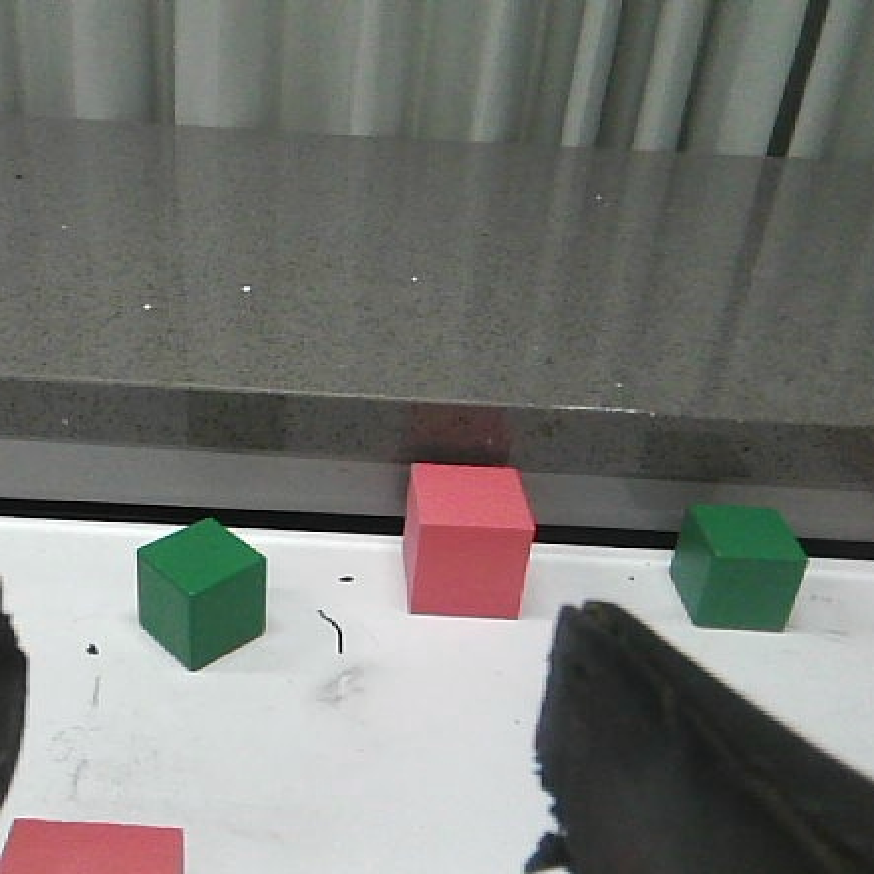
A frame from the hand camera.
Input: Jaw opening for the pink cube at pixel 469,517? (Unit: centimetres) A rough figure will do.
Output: Close to 6 centimetres.
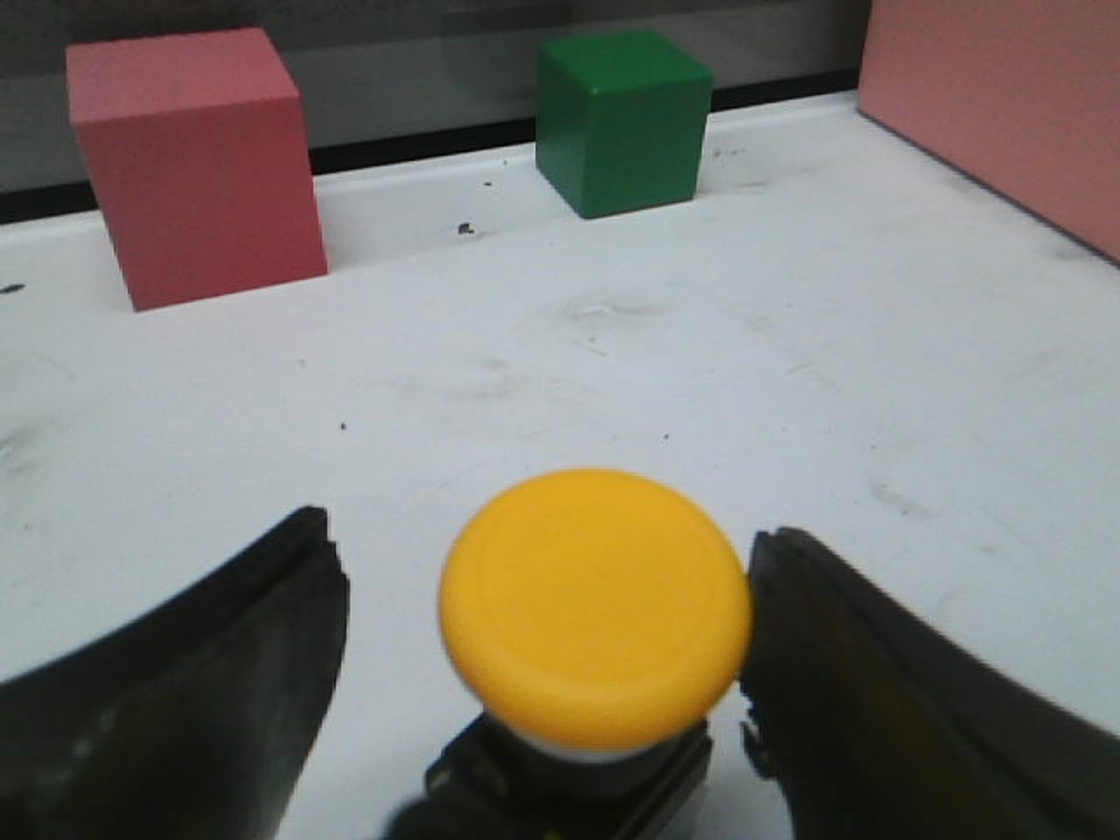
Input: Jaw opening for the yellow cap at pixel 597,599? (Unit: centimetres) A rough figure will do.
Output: Close to 4 centimetres.
